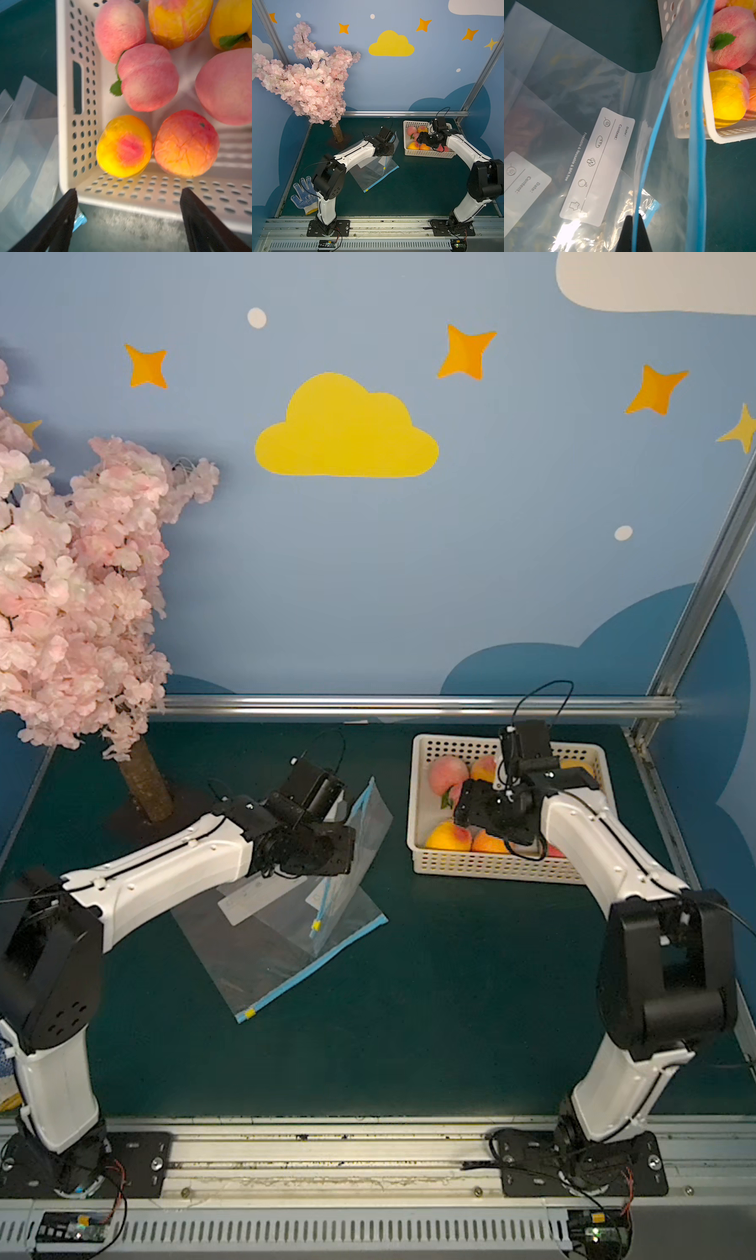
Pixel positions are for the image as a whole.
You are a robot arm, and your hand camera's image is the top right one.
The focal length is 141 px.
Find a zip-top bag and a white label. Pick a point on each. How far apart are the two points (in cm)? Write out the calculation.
Zip-top bag: pixel (586, 91), depth ~ 18.2 cm
White label: pixel (597, 163), depth ~ 18.3 cm
Difference in the image plane ~ 8.8 cm
Depth difference = 18.3 - 18.2 = 0.1 cm
Total distance = sqrt(difference in the image plane**2 + depth difference**2) = sqrt(8.8**2 + 0.1**2) = 8.8 cm
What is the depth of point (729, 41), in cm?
17.9
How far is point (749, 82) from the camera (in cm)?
20.2
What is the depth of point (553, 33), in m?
0.172
